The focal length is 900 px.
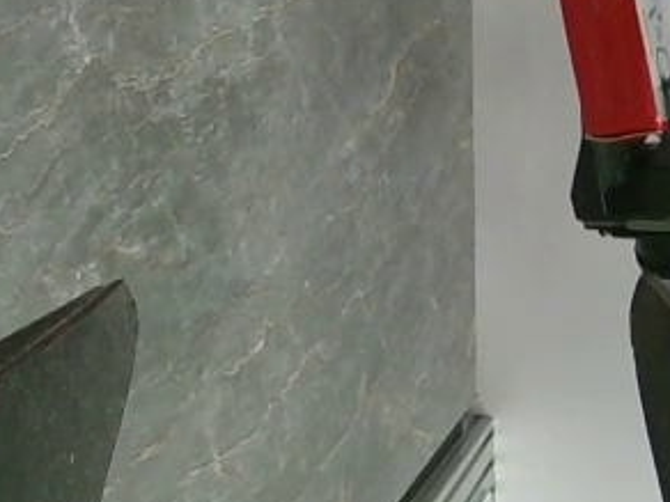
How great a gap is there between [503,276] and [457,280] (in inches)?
3.00

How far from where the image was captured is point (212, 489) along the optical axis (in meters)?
0.426

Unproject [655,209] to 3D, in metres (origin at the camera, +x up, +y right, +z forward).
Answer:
(0.023, 0.175, 0.481)

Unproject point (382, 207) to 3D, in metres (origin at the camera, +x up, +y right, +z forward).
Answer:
(0.029, 0.031, 0.586)

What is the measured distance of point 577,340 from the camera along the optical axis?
797 mm

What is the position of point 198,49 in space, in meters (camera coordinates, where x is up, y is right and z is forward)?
(0.087, -0.059, 0.387)

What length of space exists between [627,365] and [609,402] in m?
0.040

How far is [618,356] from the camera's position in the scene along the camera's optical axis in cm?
78.7

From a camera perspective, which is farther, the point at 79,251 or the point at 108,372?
the point at 79,251

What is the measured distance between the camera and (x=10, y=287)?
304mm

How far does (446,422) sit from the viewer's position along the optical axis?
2.440 ft

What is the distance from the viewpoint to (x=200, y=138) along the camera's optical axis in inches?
15.54

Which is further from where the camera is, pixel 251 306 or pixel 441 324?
pixel 441 324

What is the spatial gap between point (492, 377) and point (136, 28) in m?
0.574

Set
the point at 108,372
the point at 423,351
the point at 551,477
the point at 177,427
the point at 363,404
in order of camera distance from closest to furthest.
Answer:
the point at 108,372 → the point at 177,427 → the point at 363,404 → the point at 423,351 → the point at 551,477

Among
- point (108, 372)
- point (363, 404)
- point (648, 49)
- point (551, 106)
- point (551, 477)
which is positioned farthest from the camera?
point (551, 477)

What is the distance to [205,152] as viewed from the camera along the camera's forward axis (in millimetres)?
399

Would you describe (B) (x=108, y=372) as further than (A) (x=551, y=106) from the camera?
No

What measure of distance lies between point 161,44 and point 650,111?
9.32 inches

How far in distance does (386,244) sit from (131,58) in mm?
284

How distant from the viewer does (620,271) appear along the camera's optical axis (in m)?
0.764

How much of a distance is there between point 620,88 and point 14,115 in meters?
0.286

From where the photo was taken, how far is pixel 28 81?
302 millimetres
